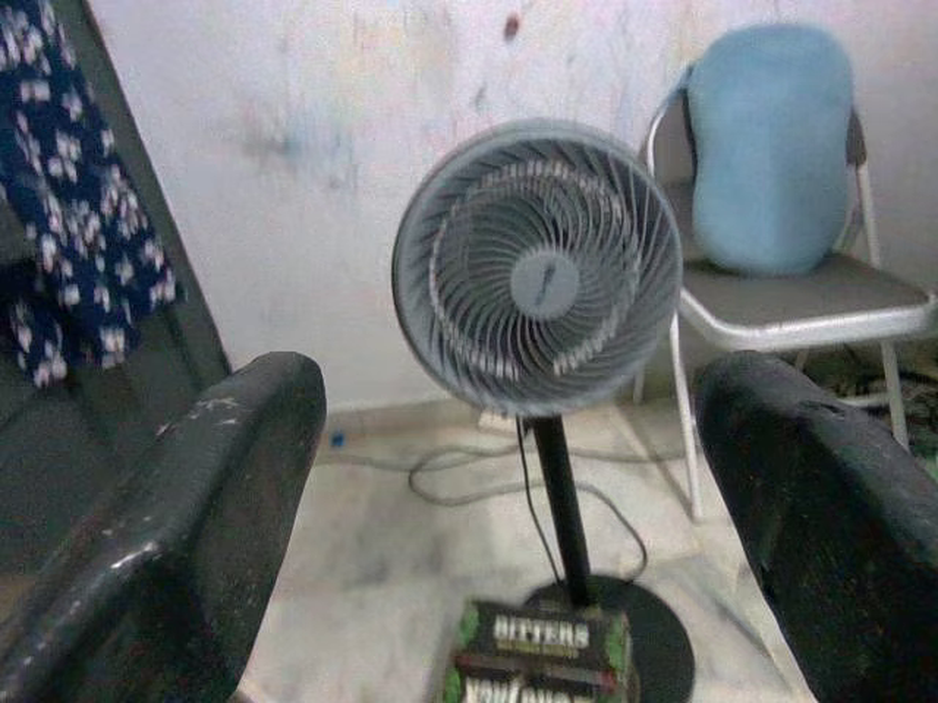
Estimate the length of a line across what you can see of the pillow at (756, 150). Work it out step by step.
Actual size ≈ 25.4 cm
Edge pixels: (696, 150), (844, 150)
Size in pixels = 844 - 696 = 148 px
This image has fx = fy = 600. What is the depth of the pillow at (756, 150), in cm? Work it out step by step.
Distance from the camera = focal length · actual size / size in pixels = 600 · 25.4 / 148 = 103.0 cm
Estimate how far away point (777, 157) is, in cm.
103.3
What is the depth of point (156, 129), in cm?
110.4
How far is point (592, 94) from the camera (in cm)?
111.4
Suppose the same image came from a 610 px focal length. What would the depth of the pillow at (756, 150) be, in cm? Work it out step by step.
Distance from the camera = focal length · actual size / size in pixels = 610 · 25.4 / 148 = 104.7 cm
